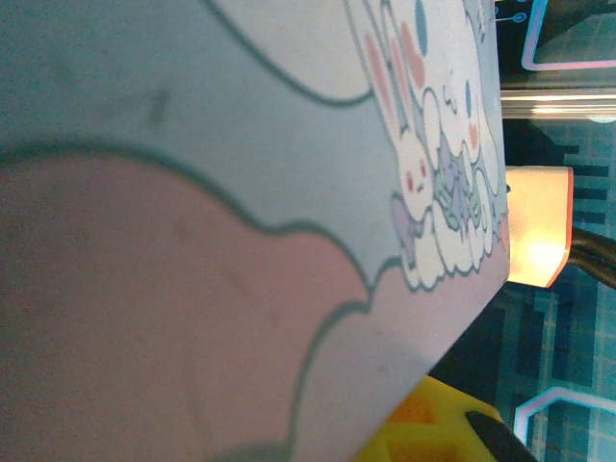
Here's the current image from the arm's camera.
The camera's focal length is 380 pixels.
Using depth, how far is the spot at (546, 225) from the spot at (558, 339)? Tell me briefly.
approx 27 centimeters
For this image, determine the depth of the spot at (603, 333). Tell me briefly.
It's 57 centimeters away.
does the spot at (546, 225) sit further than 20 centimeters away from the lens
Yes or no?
Yes
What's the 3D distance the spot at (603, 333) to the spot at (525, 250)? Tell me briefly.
Estimated: 28 centimeters.
